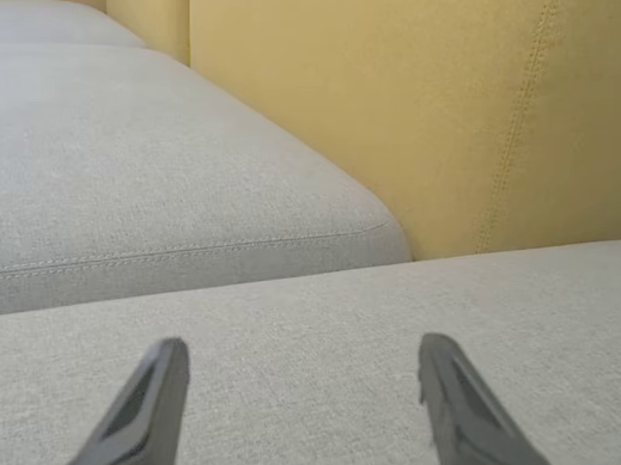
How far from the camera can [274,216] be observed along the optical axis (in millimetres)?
574

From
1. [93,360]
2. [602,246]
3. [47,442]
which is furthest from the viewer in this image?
[602,246]

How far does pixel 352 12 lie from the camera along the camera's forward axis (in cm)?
79.5

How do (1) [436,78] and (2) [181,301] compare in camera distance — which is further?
(1) [436,78]

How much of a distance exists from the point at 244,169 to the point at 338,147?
22.7 cm

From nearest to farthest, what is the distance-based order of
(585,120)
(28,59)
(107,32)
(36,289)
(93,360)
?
(93,360), (36,289), (585,120), (28,59), (107,32)

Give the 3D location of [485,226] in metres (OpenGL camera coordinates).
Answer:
(0.184, 0.005, -0.627)

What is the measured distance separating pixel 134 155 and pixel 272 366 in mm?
409

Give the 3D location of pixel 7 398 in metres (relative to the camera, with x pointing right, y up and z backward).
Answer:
(-0.137, -0.075, -0.254)

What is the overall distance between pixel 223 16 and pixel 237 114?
0.437m

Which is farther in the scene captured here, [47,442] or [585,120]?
[585,120]

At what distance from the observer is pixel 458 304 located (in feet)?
1.219

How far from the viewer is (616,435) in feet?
0.849

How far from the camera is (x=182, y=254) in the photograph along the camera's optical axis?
0.515 meters

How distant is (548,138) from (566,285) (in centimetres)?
21.7

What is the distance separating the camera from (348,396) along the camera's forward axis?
0.269 m

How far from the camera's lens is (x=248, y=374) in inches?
11.08

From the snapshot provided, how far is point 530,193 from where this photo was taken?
1.998 ft

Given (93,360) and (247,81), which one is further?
(247,81)

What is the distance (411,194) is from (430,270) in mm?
274

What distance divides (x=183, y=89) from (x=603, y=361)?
82.8cm

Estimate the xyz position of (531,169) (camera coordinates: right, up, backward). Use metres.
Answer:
(0.220, 0.062, -0.598)

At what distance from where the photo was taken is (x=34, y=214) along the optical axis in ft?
1.657
